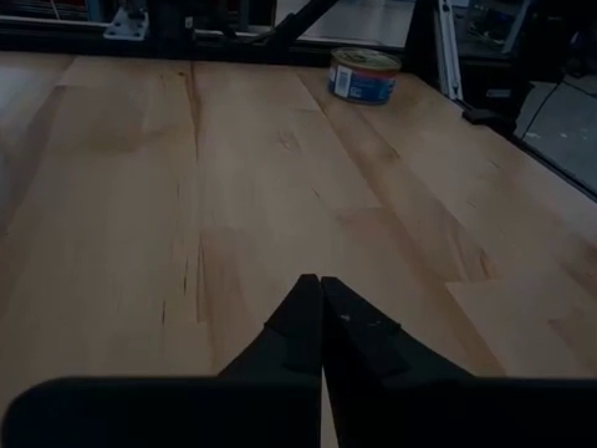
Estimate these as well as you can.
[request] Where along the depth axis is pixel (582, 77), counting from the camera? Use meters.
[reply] Approximately 4.012m.
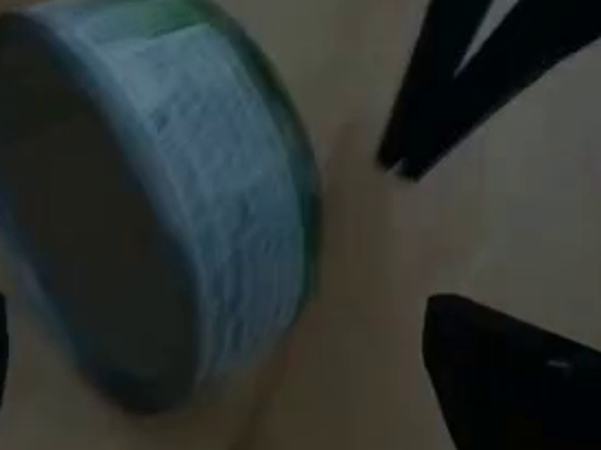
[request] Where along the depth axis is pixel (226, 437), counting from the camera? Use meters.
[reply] Approximately 0.161m.
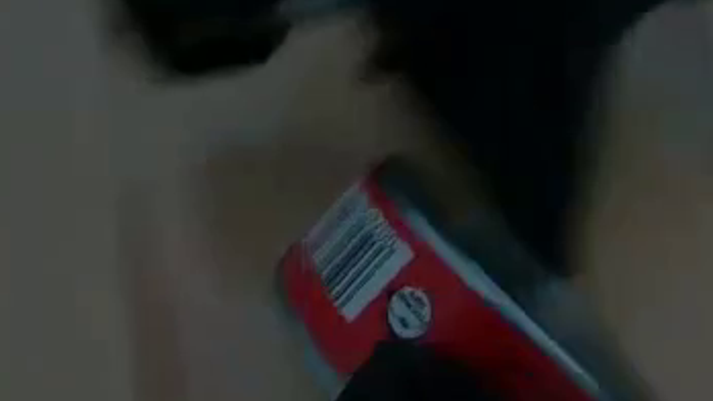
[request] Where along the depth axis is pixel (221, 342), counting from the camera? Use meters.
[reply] Approximately 0.185m.
